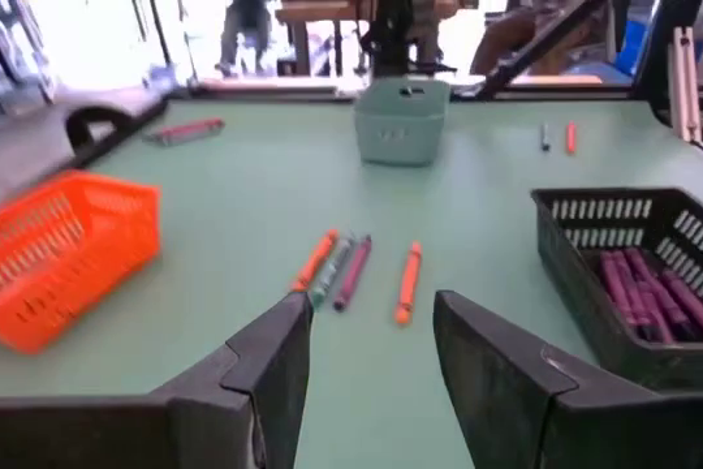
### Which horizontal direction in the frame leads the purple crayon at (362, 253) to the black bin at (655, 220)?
right

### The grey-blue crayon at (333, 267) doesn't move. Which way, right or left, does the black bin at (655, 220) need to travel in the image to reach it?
left

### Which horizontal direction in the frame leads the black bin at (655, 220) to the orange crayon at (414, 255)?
left

